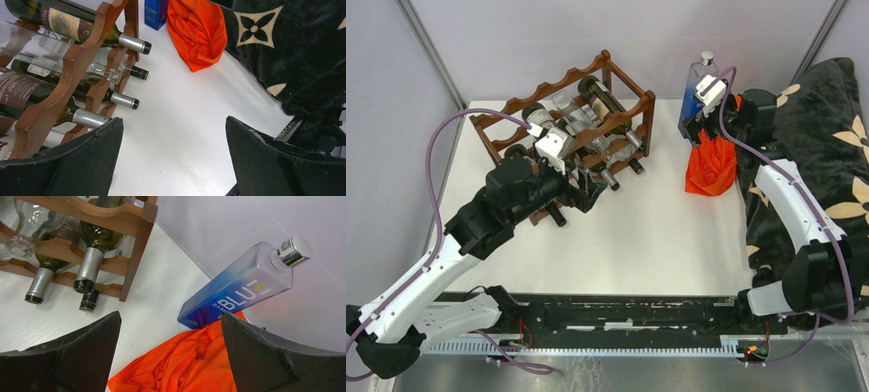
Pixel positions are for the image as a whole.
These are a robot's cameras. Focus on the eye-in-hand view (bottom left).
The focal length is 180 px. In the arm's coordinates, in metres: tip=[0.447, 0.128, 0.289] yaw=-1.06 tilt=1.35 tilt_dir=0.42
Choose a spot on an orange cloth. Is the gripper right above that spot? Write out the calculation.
Orange cloth: at (183, 359)
Where the gripper would land: (123, 352)
Gap right in the image ≈ 0.117 m
Gap up in the image ≈ -0.014 m
Image right, in the arm's axes = (cos(yaw), sin(yaw)) = (cos(-1.06), sin(-1.06)) = (0.489, -0.872)
Image up, in the arm's axes = (-sin(yaw), cos(yaw)) = (0.872, 0.489)
Move = gap right · image right + gap up · image up = 0.117 · (0.489, -0.872) + (-0.014) · (0.872, 0.489) = (0.045, -0.109) m
New position = tip + move = (0.447, 0.128) + (0.045, -0.109) = (0.492, 0.019) m
Distance to move = √(0.045² + (-0.109)²) = 0.118 m
Lined up (within 0.02 m)? 0.118 ≥ 0.02, so no
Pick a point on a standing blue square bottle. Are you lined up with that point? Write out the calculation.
Standing blue square bottle: at (236, 296)
Where the gripper would land: (123, 352)
Gap right in the image ≈ 0.143 m
Gap up in the image ≈ 0.070 m
Image right, in the arm's axes = (cos(yaw), sin(yaw)) = (cos(-1.06), sin(-1.06)) = (0.489, -0.872)
Image up, in the arm's axes = (-sin(yaw), cos(yaw)) = (0.872, 0.489)
Move = gap right · image right + gap up · image up = 0.143 · (0.489, -0.872) + 0.070 · (0.872, 0.489) = (0.131, -0.090) m
New position = tip + move = (0.447, 0.128) + (0.131, -0.090) = (0.578, 0.038) m
Distance to move = √(0.131² + (-0.090)²) = 0.159 m
Lined up (within 0.02 m)? 0.159 ≥ 0.02, so no
